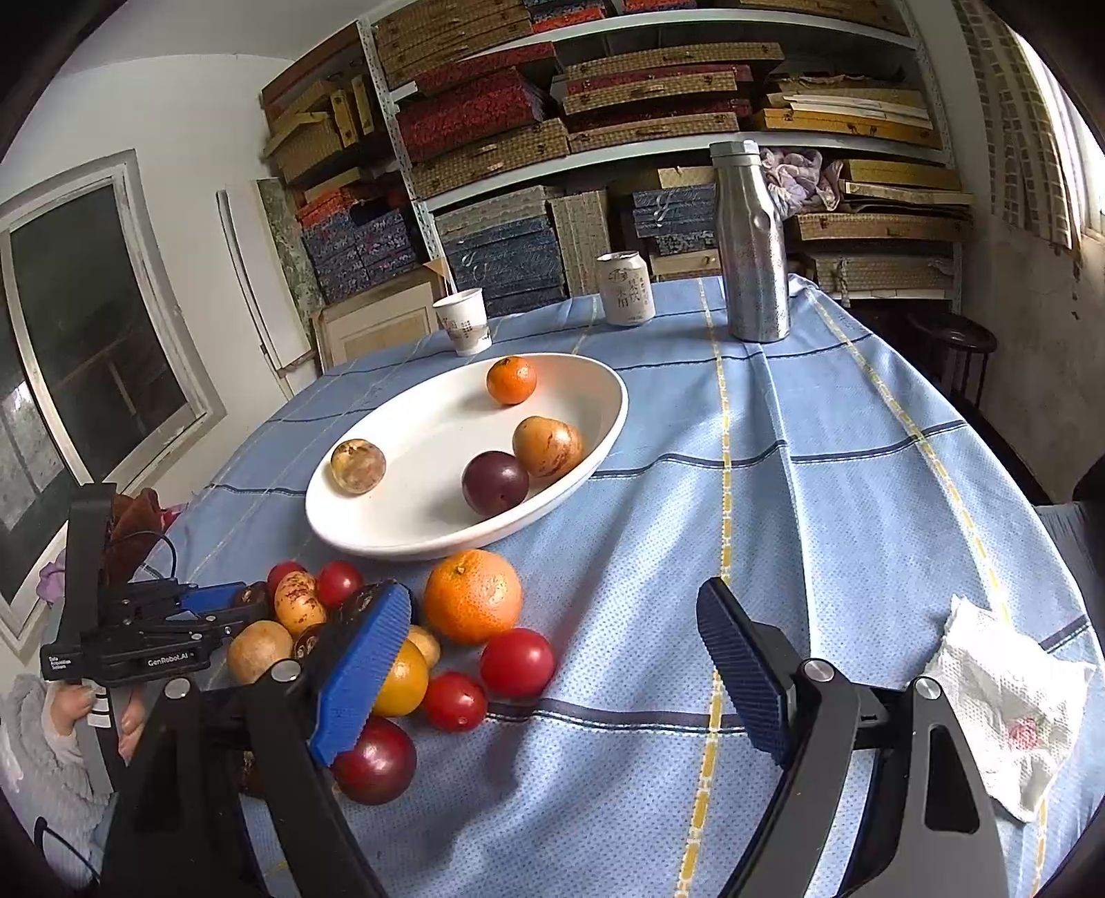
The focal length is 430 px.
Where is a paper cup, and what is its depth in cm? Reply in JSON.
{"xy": [462, 313], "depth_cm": 53.9}
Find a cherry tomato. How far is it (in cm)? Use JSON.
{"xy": [339, 578], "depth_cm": 22.2}
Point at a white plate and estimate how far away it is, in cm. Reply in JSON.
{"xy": [447, 419], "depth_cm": 39.3}
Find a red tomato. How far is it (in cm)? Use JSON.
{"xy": [516, 662], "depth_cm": 15.5}
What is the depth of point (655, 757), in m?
0.13
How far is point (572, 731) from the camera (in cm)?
14.5
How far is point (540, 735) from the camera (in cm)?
14.1
